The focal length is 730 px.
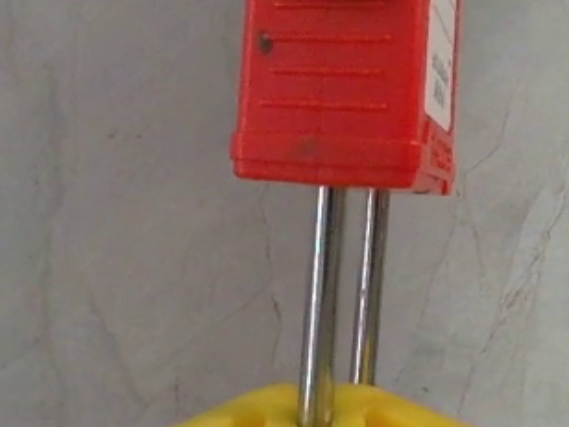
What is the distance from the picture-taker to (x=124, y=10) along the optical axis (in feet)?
1.25

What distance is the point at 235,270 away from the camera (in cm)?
30.3

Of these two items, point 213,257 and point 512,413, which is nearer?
point 512,413

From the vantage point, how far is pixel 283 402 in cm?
8.6

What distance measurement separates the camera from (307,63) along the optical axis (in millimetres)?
74

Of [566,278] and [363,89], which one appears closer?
[363,89]

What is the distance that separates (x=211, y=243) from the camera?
31.3cm

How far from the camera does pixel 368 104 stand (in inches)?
2.85

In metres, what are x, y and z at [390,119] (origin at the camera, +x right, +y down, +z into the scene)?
(0.011, -0.009, 0.072)

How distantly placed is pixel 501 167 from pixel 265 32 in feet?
0.66

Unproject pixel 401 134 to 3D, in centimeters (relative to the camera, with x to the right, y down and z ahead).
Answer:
(1.2, -0.8, 7.2)

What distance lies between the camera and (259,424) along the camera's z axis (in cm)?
8.3

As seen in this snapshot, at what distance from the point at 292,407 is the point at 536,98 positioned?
204mm

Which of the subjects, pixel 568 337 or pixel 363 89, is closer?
pixel 363 89

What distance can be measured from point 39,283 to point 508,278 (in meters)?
0.22

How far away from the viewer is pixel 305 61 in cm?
7.4
